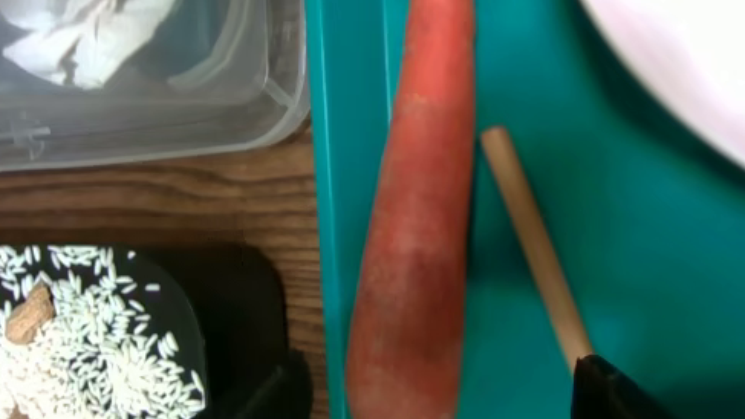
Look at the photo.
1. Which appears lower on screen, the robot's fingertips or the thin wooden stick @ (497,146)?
The robot's fingertips.
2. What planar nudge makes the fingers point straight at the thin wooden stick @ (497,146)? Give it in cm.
right by 1.4, up by 2.9
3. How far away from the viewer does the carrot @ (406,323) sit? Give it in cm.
11.3
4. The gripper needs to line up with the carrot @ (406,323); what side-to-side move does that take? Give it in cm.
left by 0.8
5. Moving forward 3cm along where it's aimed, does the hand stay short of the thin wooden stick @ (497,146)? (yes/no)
Yes.
